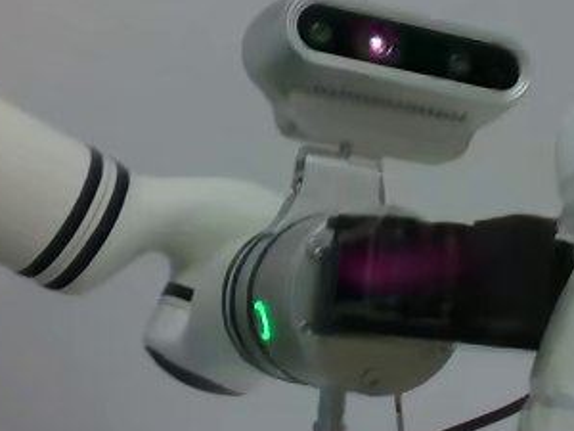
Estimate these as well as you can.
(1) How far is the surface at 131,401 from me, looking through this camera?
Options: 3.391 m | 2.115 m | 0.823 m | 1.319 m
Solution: 0.823 m
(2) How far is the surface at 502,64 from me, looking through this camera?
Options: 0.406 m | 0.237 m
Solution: 0.406 m
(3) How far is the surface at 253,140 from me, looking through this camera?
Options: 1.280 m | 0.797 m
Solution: 0.797 m
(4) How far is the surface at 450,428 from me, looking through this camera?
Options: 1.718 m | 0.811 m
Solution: 0.811 m
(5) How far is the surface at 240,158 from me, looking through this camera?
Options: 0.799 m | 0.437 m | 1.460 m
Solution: 0.799 m
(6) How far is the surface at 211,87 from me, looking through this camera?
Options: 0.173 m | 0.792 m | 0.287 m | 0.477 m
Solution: 0.792 m
